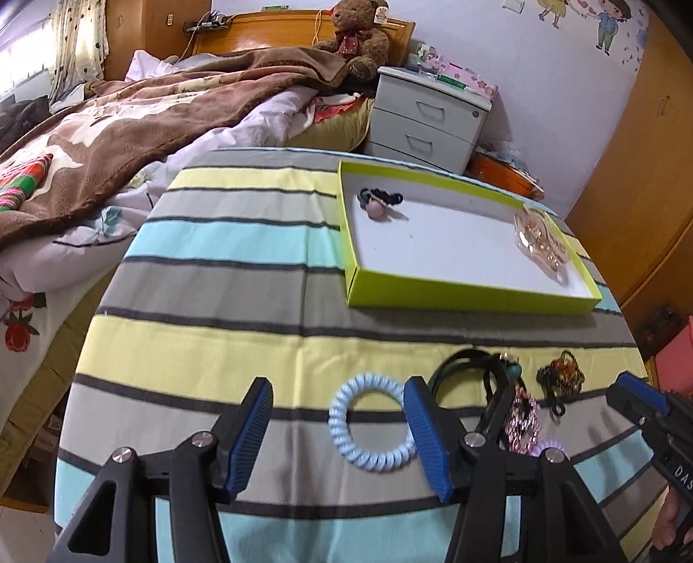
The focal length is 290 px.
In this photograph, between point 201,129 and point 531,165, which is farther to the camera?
point 531,165

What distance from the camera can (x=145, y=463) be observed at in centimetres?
5.8

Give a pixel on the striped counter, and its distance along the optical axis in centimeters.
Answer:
[200,338], 15.4 centimeters

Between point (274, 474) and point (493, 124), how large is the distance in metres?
1.504

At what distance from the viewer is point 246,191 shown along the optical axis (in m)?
0.261

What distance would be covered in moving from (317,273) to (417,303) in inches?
2.87

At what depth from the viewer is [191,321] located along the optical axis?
0.525ft

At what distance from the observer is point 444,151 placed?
91.9 centimetres

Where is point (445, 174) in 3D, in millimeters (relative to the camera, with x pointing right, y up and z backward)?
(137, 151, -367)

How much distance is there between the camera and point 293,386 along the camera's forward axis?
14.7cm

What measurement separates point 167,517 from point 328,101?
1.060 meters

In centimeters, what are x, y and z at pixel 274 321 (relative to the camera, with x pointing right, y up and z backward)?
(-4.4, -2.4, -17.2)

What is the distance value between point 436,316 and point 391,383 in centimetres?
6.6

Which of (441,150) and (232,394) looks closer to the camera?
(232,394)

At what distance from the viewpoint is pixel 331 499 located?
11.0 centimetres

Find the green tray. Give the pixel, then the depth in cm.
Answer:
[458,293], 18.5 cm

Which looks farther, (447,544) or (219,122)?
(219,122)

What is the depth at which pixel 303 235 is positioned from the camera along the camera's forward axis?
0.229 meters

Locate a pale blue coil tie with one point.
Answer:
[372, 422]

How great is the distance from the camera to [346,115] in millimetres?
873

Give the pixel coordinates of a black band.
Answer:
(476, 385)
